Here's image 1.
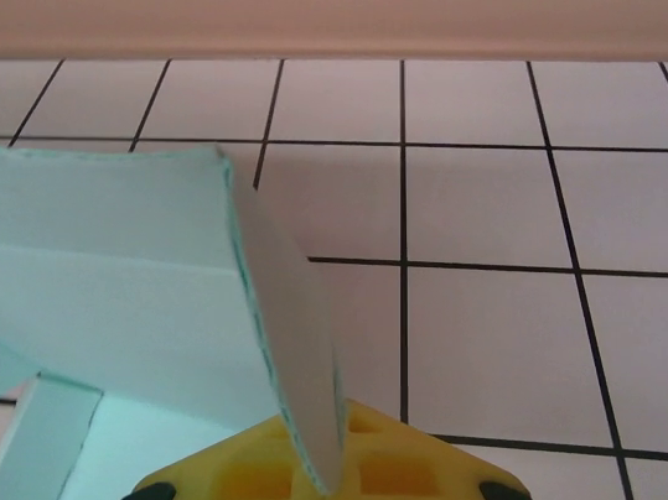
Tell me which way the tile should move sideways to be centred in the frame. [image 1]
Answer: left
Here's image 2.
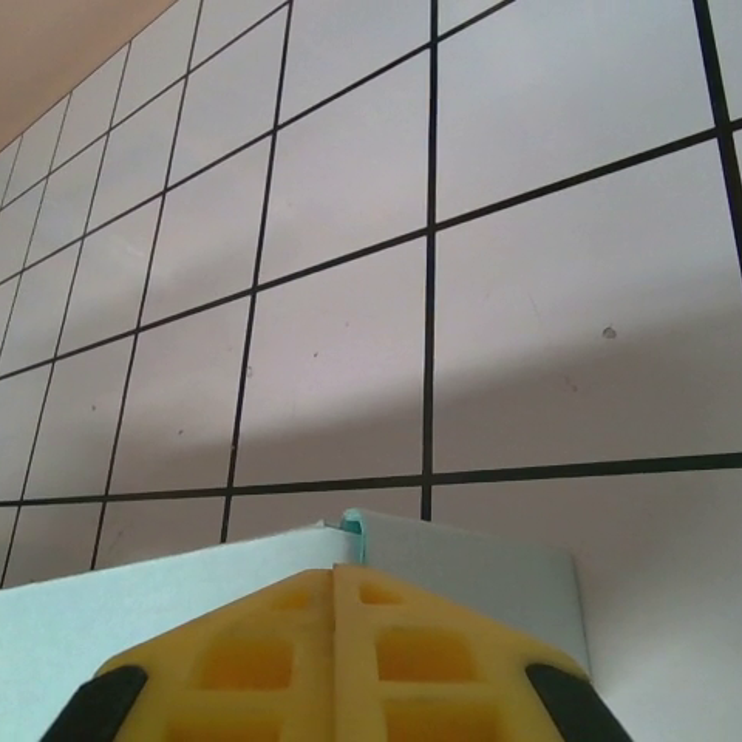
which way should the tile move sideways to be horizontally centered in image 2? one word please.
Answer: left
